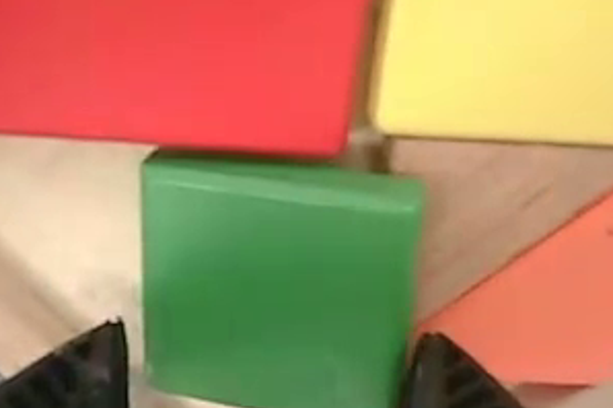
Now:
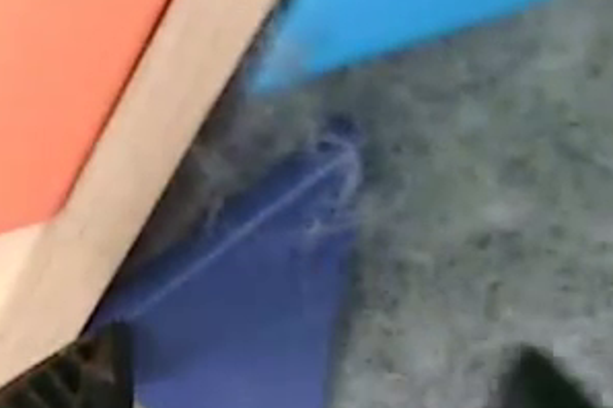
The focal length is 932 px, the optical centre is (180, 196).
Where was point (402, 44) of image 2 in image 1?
out of view
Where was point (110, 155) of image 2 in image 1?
out of view
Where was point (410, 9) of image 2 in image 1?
out of view
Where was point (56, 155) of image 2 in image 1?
out of view
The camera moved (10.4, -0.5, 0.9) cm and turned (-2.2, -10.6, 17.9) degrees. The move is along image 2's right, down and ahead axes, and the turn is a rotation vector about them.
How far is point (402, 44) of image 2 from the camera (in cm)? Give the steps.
Same point in image 1: out of view, so can't triangulate
Depth ≈ 10.3 cm
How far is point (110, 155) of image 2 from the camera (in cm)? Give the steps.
Same point in image 1: out of view, so can't triangulate
Depth ≈ 10.9 cm
